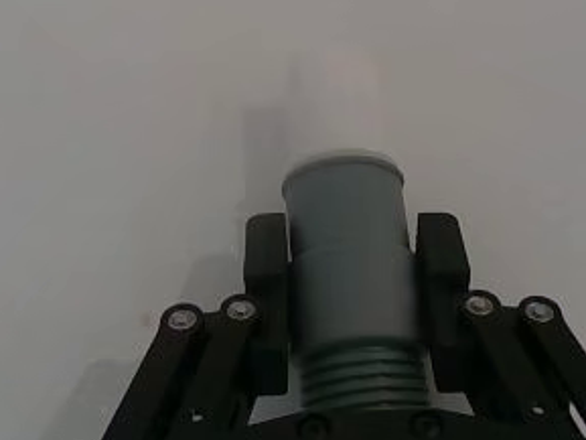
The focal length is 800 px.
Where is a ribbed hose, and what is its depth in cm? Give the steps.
Location: (347, 376)
Endpoints: (302, 379), (423, 374)
Apparent size = √((423 − 302)² + (379 − 374)²) = 121 px
Actual size ≈ 2.1 cm
Distance from the camera = focal length × actual size ÷ apparent size = 800 × 2.1 ÷ 121 = 13.9 cm
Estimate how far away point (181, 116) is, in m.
0.206
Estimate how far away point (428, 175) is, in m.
0.179
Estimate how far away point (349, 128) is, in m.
0.162
